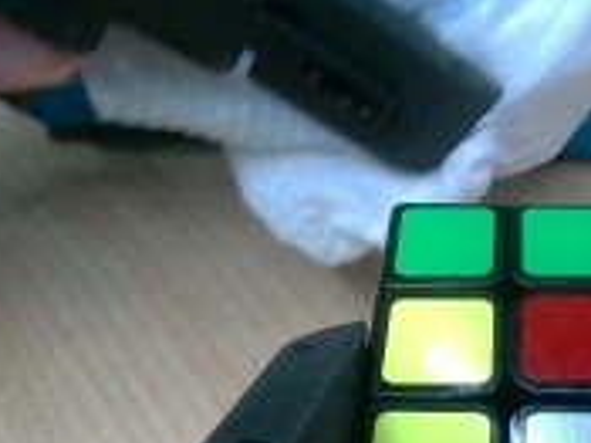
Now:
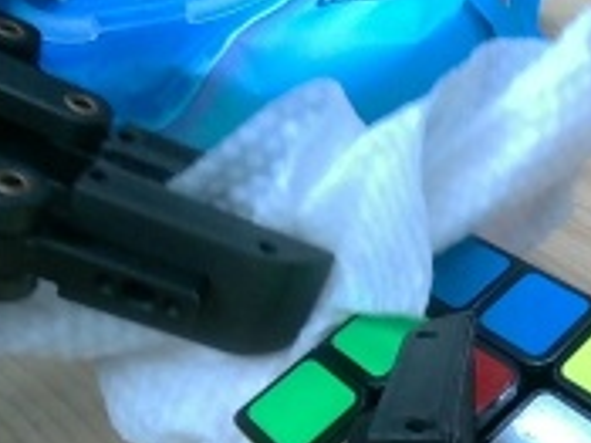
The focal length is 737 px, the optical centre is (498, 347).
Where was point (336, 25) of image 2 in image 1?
out of view
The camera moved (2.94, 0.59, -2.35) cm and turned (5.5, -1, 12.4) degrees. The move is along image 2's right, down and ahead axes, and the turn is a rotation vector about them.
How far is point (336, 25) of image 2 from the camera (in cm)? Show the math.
Match in image 1: out of view, so can't triangulate
Estimated depth: about 19.1 cm
